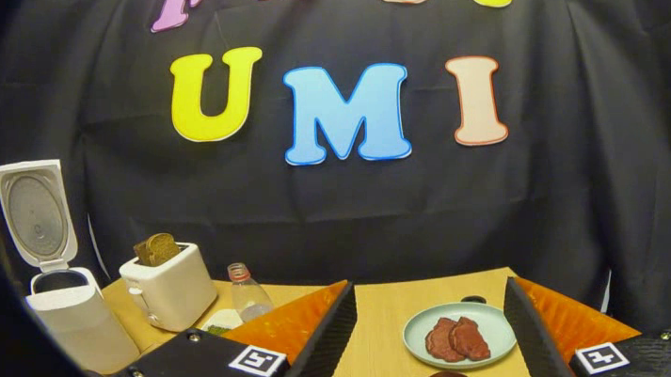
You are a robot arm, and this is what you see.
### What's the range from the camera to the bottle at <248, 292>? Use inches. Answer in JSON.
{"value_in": 16.4}

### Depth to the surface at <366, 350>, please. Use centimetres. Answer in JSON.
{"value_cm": 47.0}

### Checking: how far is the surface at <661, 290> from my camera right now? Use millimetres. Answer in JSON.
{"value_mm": 374}

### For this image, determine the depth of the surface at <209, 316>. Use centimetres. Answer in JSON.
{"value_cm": 61.1}

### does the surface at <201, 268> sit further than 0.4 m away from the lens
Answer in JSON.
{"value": true}

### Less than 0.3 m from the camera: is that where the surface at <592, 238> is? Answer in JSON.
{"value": false}

